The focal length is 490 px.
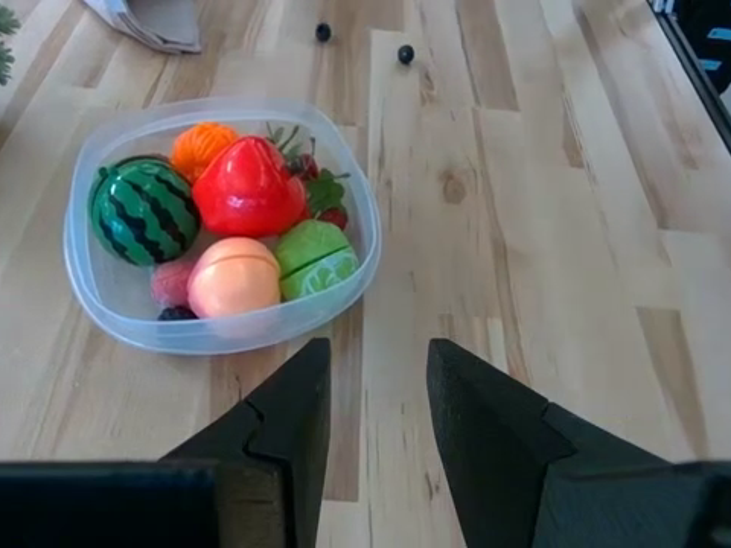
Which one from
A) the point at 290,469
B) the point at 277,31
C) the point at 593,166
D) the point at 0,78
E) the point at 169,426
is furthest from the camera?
the point at 277,31

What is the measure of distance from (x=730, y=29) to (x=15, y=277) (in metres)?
0.870

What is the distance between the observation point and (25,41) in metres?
0.401

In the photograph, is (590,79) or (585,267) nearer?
(585,267)

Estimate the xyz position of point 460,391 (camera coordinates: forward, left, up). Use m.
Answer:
(0.085, -0.016, -0.020)

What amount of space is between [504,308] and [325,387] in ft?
0.821

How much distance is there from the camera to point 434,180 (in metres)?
0.372

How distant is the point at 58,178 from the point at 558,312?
347 millimetres

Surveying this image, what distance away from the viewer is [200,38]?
17.01 inches

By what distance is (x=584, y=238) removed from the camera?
0.359 m

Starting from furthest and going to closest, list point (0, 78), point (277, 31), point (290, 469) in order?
1. point (277, 31)
2. point (0, 78)
3. point (290, 469)

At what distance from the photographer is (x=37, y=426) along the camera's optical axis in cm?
24.2

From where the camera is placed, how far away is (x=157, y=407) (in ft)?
0.841

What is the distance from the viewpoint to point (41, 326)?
271mm

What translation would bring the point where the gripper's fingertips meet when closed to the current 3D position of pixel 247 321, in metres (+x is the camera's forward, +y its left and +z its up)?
(0.137, 0.065, -0.004)

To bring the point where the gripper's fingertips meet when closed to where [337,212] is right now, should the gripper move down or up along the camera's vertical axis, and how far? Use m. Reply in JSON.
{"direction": "up", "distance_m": 0.058}

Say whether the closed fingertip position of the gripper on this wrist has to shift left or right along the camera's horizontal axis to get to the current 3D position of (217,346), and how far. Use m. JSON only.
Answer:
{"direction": "left", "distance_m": 0.083}

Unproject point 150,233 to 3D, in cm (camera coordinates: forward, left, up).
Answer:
(26.8, 12.0, 2.2)

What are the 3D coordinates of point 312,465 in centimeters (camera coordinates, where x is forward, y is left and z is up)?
(7.8, 0.8, -3.1)

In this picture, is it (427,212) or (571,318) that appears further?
(427,212)

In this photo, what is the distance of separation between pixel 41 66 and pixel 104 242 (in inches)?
8.75

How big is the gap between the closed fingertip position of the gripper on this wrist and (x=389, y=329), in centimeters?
19.0

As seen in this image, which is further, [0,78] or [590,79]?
[590,79]

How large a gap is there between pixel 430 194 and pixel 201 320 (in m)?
0.193

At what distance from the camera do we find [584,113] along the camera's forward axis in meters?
0.440

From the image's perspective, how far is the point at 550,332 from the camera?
0.313 m

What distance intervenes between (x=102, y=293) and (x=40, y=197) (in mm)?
95
